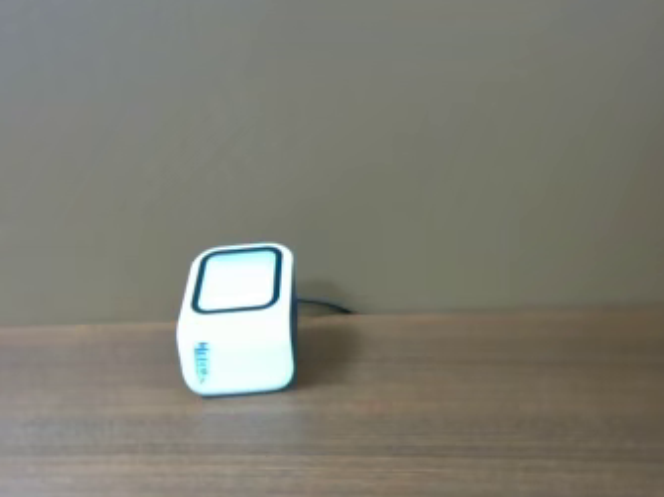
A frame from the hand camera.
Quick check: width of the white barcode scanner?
0.092 m.
